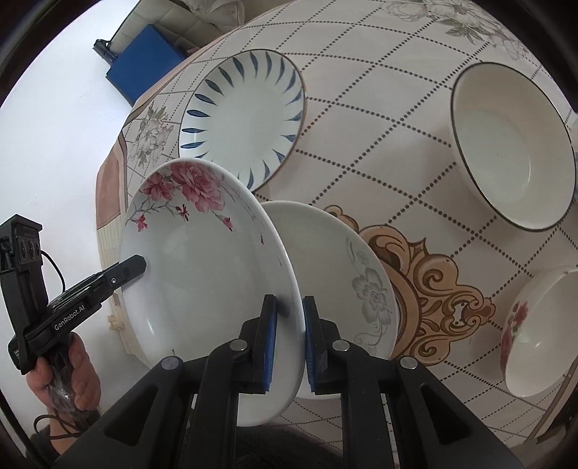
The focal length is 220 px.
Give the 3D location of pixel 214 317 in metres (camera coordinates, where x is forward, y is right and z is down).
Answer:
(0.166, -0.059, 0.058)

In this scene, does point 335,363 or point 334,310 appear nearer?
point 335,363

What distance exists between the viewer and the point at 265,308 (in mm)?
107

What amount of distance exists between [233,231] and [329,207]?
0.299 ft

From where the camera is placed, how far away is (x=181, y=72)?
26.9 centimetres

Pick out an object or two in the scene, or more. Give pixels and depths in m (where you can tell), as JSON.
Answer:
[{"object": "rose plate", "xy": [202, 266], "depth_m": 0.164}, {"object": "grey-flower plate", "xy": [346, 266]}]

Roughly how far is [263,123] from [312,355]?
21.9 cm

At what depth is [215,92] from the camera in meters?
0.22

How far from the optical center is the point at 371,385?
0.183 feet

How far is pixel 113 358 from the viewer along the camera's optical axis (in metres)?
0.57

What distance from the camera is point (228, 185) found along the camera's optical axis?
115mm

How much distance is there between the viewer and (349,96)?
0.535 ft

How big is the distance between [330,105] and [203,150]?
16.3 centimetres

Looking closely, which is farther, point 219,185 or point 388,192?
point 388,192

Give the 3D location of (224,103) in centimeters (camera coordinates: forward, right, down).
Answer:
(22.6, -7.7, -17.4)

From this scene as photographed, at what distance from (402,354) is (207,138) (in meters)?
0.33

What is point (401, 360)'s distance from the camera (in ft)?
0.22

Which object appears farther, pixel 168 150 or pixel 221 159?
pixel 168 150
